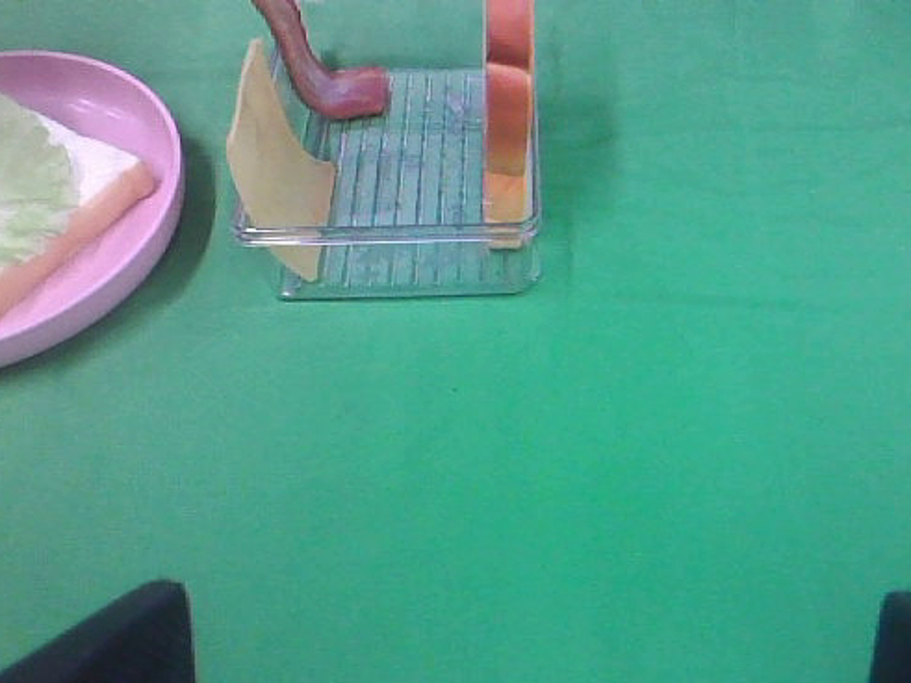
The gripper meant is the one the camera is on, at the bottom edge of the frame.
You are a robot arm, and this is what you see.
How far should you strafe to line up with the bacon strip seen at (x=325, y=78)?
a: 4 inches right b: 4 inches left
b

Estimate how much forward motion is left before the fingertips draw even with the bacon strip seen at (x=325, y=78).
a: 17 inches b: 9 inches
a

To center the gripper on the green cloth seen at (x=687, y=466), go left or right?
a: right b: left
a

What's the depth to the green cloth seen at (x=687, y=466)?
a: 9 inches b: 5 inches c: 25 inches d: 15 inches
d

